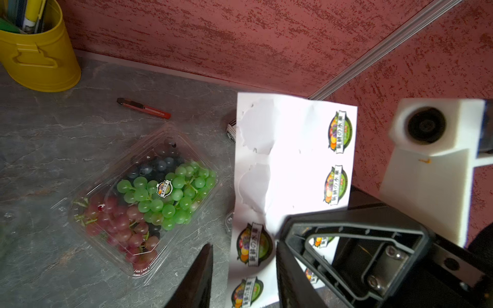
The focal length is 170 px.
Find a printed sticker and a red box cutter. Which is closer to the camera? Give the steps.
Printed sticker: at (253, 243), depth ≈ 9.2 cm
Red box cutter: at (143, 108), depth ≈ 37.3 cm
Comparison: 9.2 < 37.3
Answer: printed sticker
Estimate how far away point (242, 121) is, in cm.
8.1
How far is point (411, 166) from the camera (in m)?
0.12
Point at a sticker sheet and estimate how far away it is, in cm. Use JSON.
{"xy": [293, 149], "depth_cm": 8.6}
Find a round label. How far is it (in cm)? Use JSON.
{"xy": [164, 188], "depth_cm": 26.4}
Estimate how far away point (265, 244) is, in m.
0.09
